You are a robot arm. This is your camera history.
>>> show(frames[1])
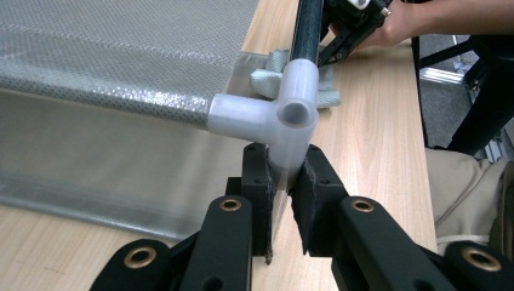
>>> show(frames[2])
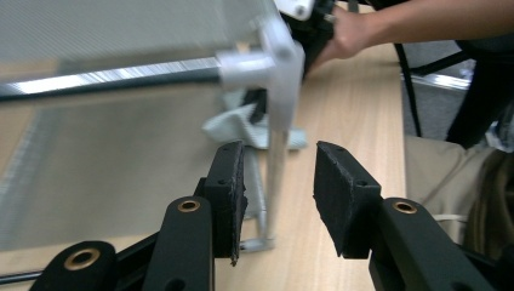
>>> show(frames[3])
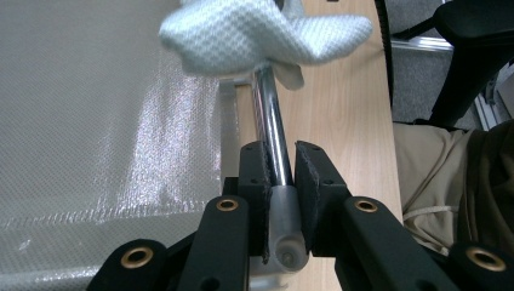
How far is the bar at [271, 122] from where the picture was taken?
5.3 inches
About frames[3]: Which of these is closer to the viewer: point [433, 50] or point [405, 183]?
point [405, 183]
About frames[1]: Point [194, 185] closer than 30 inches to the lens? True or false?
true
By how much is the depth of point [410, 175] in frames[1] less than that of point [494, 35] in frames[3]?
3.0 inches
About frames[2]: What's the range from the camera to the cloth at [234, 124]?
10.6 inches
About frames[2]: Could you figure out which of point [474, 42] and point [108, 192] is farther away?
point [474, 42]
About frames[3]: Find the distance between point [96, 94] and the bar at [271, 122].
13.1 inches
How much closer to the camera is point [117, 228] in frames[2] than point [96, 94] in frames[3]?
4.3 inches
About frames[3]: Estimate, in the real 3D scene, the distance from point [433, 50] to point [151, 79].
55.0 inches
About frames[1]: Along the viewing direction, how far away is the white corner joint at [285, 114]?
2.9 inches
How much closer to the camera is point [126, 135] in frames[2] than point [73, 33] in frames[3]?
3.8 inches
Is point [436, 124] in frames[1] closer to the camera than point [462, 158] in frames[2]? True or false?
false
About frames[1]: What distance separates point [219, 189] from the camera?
10.5 inches
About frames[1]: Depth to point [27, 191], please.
10.2 inches
